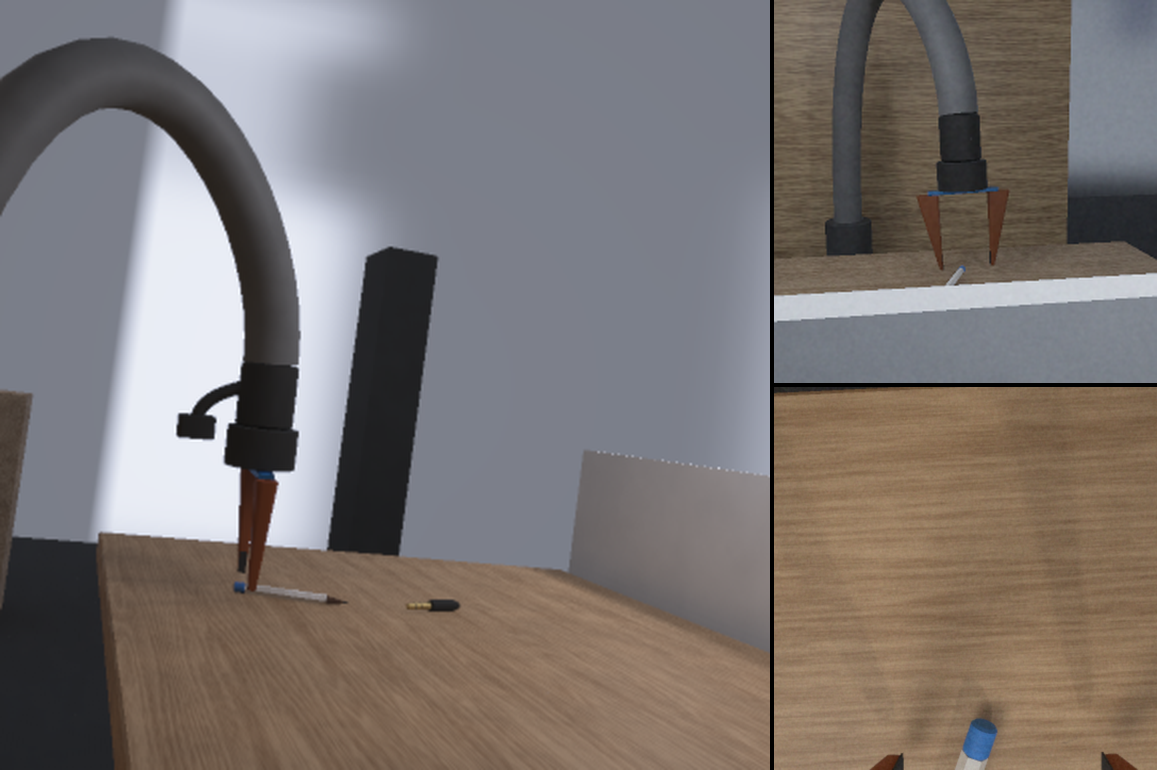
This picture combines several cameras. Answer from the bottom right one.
1. how far apart the surface at (x=1139, y=616) and the surface at (x=986, y=599)
[millimetres] Roughly is fine. Leave out the unit.
56
2. Distance from camera to the surface at (x=1139, y=616): does it exceed 300 mm? Answer yes or no.
no
3. If I'm looking through this camera, how far away is the surface at (x=921, y=501), in millimetres? Roughly is fine. Leave out the unit.
142
4. In this picture, how far from the camera is the surface at (x=994, y=703), in millimetres? Roughly is fine. Leave out the unit.
144
